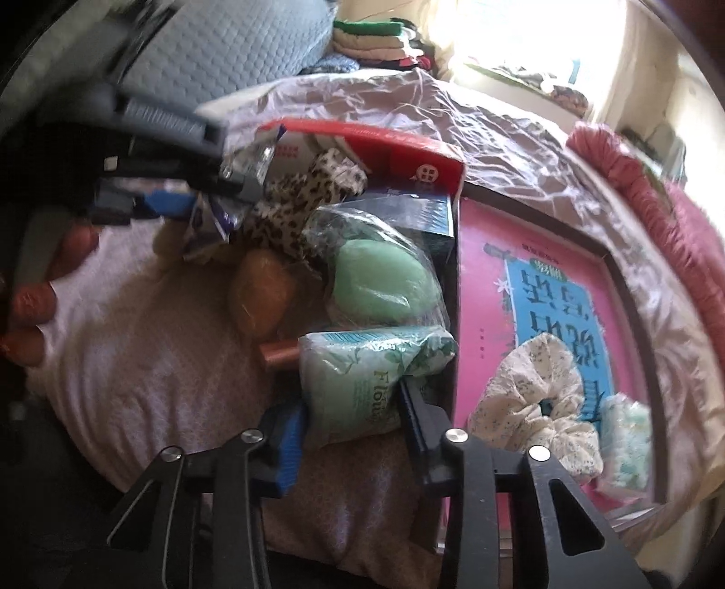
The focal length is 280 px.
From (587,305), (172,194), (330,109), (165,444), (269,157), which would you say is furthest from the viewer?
(330,109)

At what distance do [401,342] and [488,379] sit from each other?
8.3 centimetres

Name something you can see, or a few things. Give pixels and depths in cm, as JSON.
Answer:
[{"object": "green tissue pack", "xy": [362, 380], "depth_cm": 10.3}]

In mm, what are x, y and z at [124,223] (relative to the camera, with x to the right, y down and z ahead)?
(-155, -58, 132)

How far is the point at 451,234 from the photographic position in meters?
0.146

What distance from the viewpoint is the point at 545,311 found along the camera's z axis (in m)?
0.196

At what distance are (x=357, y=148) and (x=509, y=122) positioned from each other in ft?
2.350

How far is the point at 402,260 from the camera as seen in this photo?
13.3cm

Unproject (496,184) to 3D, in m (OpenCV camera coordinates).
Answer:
(0.194, -0.176, 0.329)

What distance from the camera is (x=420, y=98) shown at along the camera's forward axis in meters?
0.530

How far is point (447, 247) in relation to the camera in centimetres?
14.9

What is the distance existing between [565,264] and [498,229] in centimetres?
9.0

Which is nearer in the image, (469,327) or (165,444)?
(165,444)

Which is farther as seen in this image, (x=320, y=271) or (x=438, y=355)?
(x=320, y=271)

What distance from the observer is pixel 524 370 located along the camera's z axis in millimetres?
129

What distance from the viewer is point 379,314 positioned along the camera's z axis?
0.414 ft

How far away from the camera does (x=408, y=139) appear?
0.196 meters
